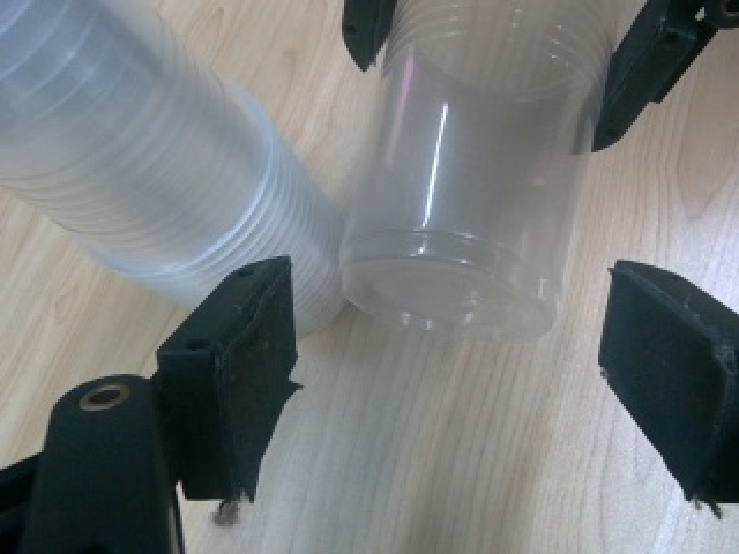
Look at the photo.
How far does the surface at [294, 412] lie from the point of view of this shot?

0.218 metres

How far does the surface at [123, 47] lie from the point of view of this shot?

0.110 metres

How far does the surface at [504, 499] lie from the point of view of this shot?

0.184 metres

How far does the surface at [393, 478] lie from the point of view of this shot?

0.198 metres

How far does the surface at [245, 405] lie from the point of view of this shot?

0.079 metres

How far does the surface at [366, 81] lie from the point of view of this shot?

0.271 metres

